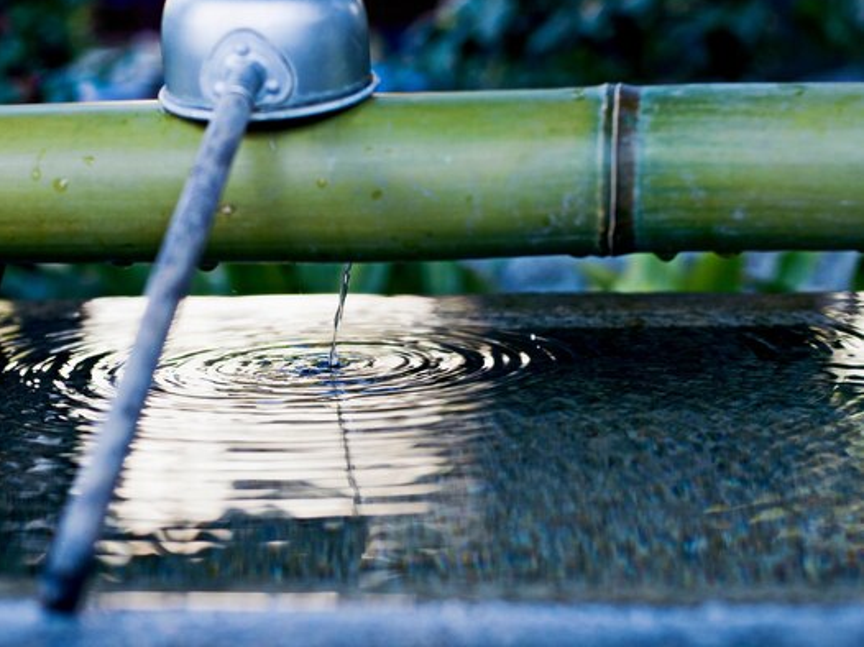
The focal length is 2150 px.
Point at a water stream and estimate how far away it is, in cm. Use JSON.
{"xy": [339, 316], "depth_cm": 143.4}
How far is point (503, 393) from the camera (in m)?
1.265
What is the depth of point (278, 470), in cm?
113.7
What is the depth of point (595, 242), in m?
1.201
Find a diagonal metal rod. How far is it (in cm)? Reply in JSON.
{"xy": [148, 345], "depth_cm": 100.2}
